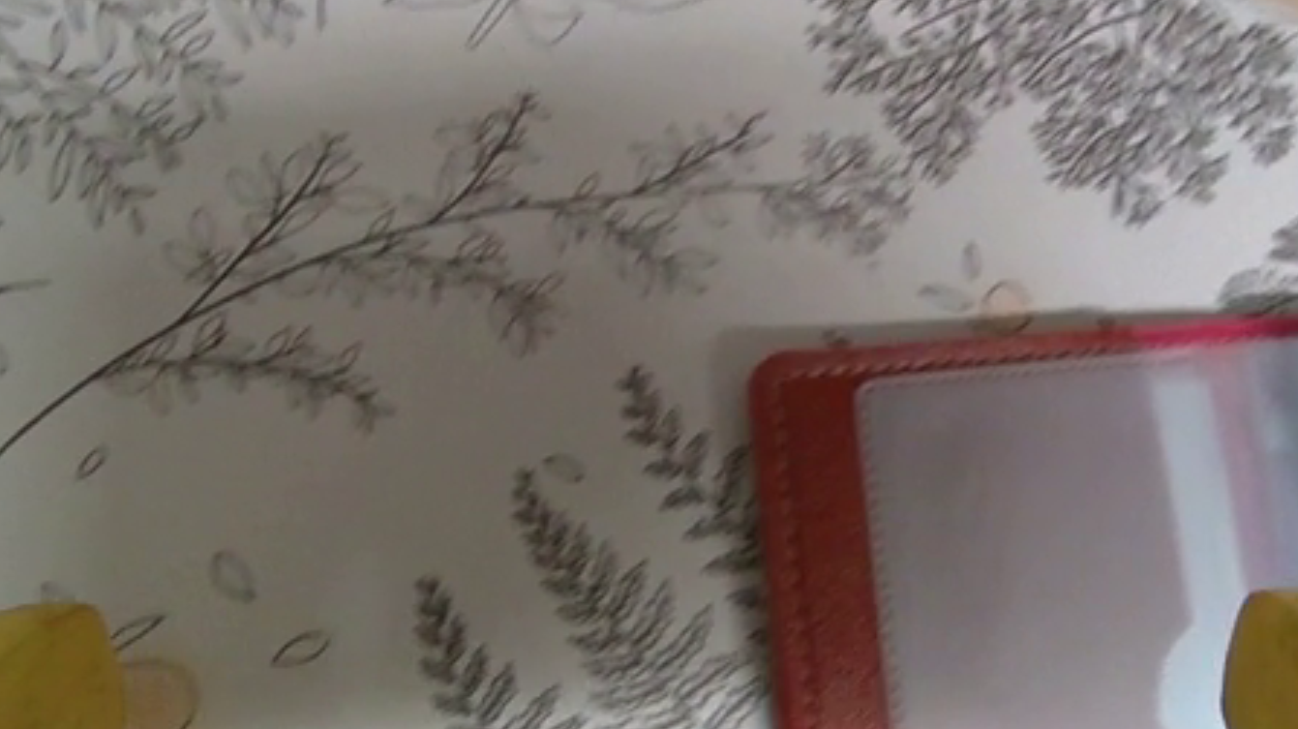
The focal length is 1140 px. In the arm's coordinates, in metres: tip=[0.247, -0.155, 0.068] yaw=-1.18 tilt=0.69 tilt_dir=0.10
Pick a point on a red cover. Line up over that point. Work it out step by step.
Red cover: pixel (802, 399)
Spot straight below the gripper: (579, 584)
Gap right in the image ≈ 0.030 m
Gap up in the image ≈ 0.023 m
Image right, in the arm's axes = (cos(yaw), sin(yaw)) = (cos(-1.18), sin(-1.18)) = (0.381, -0.925)
Image up, in the arm's axes = (-sin(yaw), cos(yaw)) = (0.925, 0.381)
Move = gap right * image right + gap up * image up = 0.030 * (0.381, -0.925) + 0.023 * (0.925, 0.381) = (0.033, -0.019) m
New position = tip + move = (0.247, -0.155) + (0.033, -0.019) = (0.280, -0.174) m
Length of the move = sqrt(0.033^2 + (-0.019)^2) = 0.038 m
Lined up before moving (within 0.02 m)? 0.038 >= 0.02, so no
